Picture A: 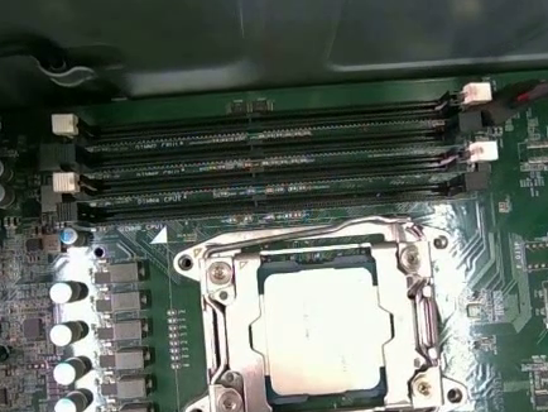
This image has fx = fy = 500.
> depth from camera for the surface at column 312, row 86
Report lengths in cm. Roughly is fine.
20 cm
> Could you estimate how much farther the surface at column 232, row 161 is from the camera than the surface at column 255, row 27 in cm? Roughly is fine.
3 cm
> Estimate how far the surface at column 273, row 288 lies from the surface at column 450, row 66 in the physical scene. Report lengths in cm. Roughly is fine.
10 cm
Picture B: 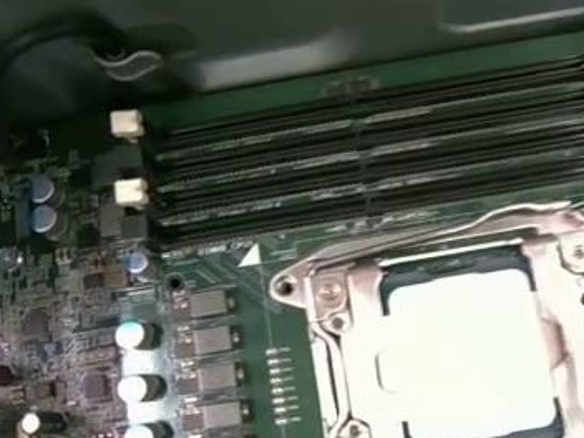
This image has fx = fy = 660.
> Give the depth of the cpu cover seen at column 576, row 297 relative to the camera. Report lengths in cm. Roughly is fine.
17 cm
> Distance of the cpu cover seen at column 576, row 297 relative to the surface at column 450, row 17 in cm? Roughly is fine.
9 cm
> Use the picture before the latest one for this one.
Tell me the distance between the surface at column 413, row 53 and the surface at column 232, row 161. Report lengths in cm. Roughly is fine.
7 cm
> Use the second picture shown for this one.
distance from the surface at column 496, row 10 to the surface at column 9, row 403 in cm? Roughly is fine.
18 cm
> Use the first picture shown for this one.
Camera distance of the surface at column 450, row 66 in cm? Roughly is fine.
19 cm
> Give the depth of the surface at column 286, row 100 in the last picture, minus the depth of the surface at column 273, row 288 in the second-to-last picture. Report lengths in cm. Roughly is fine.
3 cm
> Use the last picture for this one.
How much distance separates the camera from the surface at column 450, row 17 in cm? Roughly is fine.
19 cm
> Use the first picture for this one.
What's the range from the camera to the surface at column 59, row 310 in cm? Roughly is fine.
18 cm
